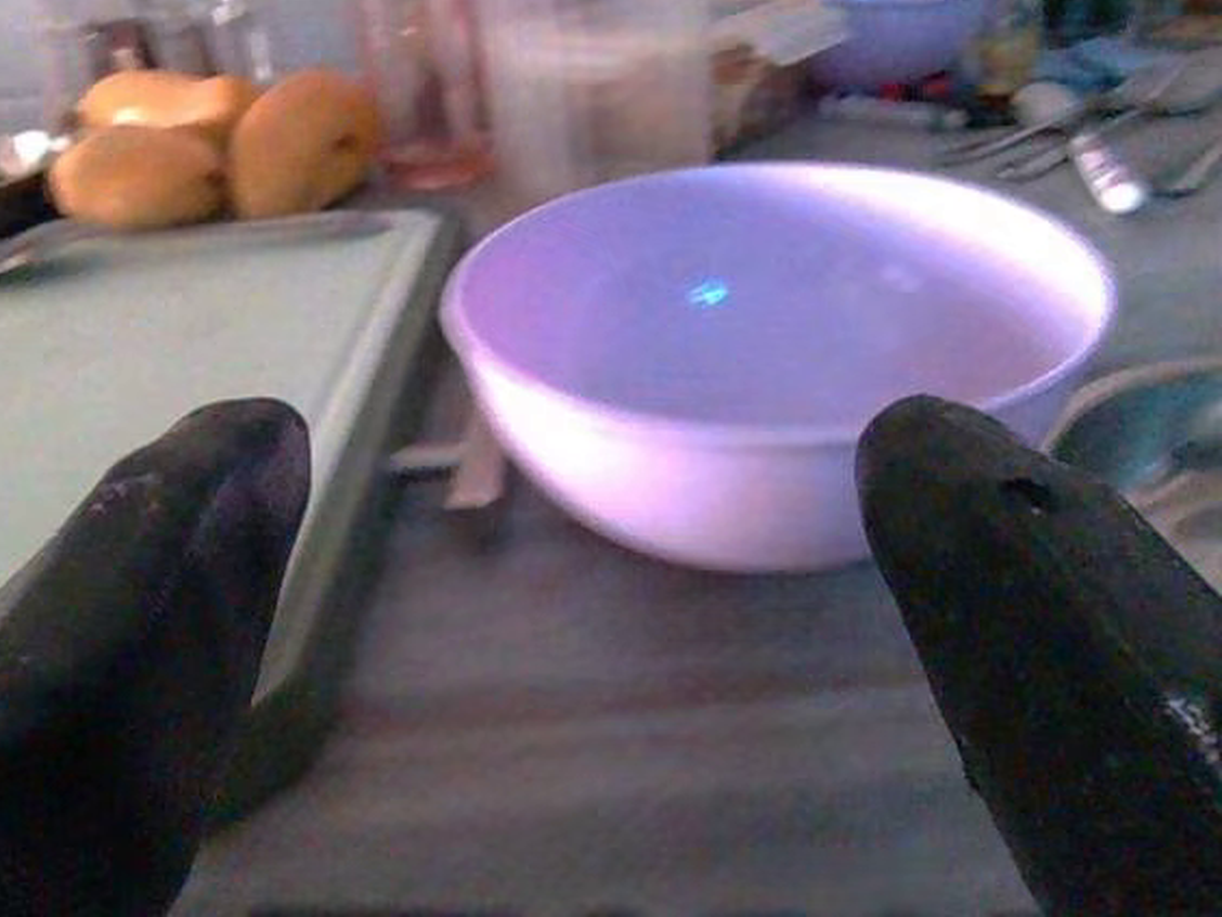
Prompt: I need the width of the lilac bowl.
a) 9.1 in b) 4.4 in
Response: b

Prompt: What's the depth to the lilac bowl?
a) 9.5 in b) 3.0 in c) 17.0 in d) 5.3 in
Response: a

